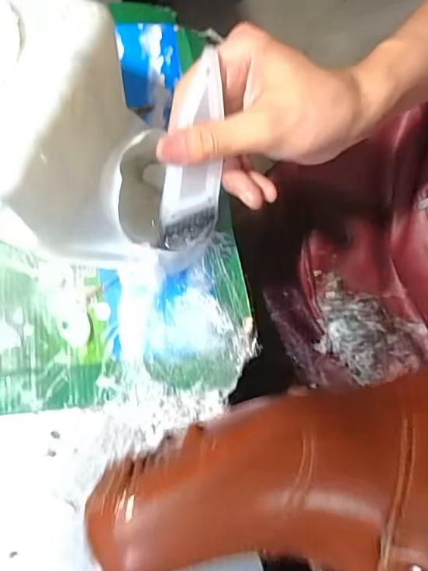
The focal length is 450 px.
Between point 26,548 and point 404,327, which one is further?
point 404,327

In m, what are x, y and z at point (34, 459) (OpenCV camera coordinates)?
(-0.141, 0.130, 0.355)

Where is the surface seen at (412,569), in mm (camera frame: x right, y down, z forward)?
(89, 128, 247)

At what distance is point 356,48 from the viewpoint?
4.590ft

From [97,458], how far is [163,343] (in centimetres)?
10.0

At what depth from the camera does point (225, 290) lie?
0.368 metres

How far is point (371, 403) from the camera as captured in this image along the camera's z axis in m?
0.285

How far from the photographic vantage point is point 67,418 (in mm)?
360

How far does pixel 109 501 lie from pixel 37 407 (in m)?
0.165

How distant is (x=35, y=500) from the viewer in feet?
1.161

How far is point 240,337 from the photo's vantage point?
37.0 cm

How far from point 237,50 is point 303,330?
0.330m

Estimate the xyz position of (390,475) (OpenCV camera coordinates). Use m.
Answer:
(0.085, 0.091, 0.258)

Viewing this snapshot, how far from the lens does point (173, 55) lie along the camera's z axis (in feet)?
1.356

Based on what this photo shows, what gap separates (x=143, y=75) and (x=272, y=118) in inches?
8.11

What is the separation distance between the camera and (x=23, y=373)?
13.91 inches

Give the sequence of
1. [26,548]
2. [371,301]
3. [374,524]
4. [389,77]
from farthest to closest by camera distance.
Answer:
[371,301] → [26,548] → [389,77] → [374,524]

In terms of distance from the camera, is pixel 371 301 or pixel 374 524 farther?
pixel 371 301

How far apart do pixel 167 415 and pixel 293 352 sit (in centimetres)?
19.9

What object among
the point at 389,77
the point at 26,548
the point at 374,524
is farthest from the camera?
the point at 26,548

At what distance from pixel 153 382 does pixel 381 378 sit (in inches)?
10.55

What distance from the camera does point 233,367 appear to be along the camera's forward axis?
14.60 inches
